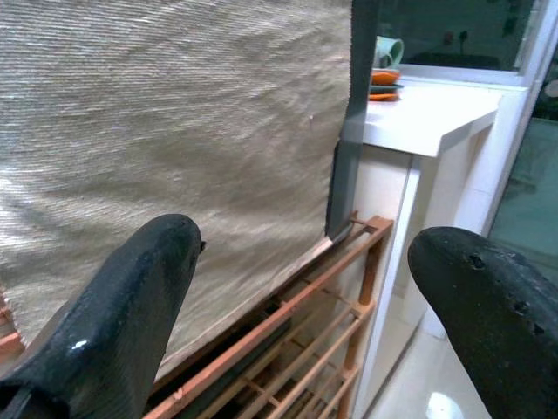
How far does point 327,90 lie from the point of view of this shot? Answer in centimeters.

33.9 centimeters

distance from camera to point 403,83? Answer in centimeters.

92.9 centimeters

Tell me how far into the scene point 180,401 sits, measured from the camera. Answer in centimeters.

28.1 centimeters

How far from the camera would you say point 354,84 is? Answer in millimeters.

393 millimeters

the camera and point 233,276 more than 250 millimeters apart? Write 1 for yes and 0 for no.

1

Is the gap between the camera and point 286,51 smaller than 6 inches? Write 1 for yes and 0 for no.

0

